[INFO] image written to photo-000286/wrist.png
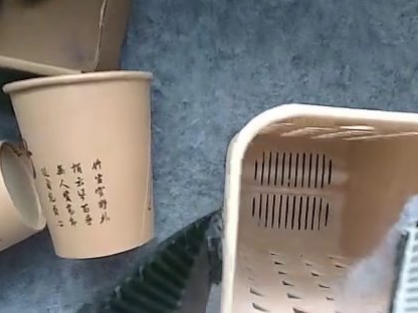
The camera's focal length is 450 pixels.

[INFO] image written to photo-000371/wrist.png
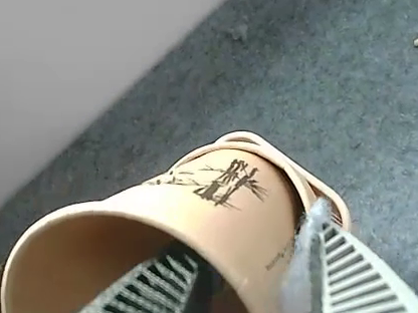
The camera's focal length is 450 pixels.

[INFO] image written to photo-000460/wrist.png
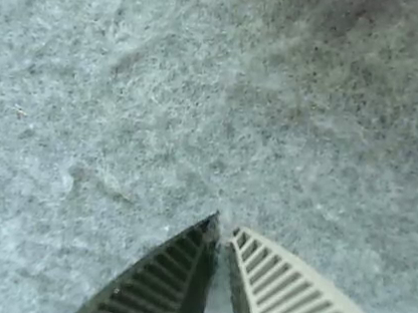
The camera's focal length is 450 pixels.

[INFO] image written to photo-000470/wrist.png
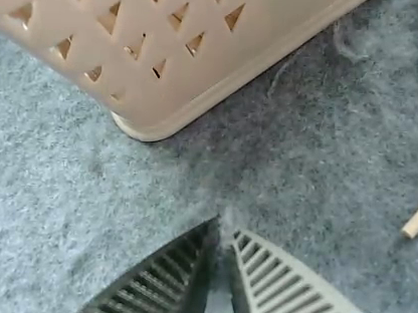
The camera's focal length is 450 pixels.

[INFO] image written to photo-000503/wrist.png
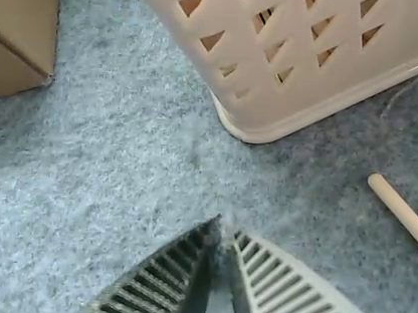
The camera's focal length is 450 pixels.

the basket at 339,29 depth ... 0.137 m
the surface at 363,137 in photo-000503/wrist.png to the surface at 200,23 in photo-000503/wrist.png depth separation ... 0.048 m
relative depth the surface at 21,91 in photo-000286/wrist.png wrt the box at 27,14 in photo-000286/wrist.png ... -0.064 m
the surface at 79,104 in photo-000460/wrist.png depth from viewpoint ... 0.151 m
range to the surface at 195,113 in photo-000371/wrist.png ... 0.427 m
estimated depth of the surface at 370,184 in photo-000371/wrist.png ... 0.327 m
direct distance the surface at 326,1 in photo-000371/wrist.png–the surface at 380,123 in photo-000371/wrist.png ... 0.136 m
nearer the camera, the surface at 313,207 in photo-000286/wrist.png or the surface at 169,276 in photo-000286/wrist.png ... The surface at 169,276 in photo-000286/wrist.png
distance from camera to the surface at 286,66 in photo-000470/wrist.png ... 0.175 m
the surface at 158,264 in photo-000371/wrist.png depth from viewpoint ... 0.112 m
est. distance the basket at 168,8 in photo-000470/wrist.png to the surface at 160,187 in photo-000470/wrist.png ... 0.071 m
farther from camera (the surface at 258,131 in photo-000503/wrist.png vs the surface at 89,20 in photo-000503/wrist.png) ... The surface at 89,20 in photo-000503/wrist.png
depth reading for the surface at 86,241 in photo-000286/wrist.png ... 0.227 m
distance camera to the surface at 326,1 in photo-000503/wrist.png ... 0.125 m
